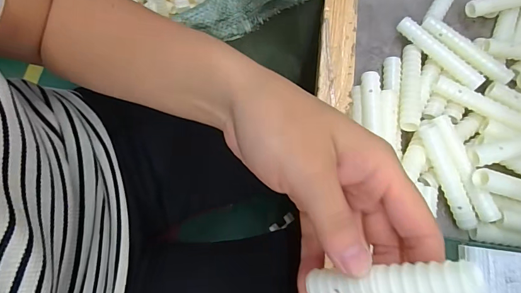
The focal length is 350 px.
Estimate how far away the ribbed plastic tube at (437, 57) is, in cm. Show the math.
Opposite edges: (399, 22), (479, 86)
Actual size: about 8.4 cm
Size in pixels = sqrt((479 - 399)^2 + (86 - 22)^2) = 102 px
Distance from the camera = focal length * actual size / size in pixels = 350 * 8.4 / 102 = 28.8 cm
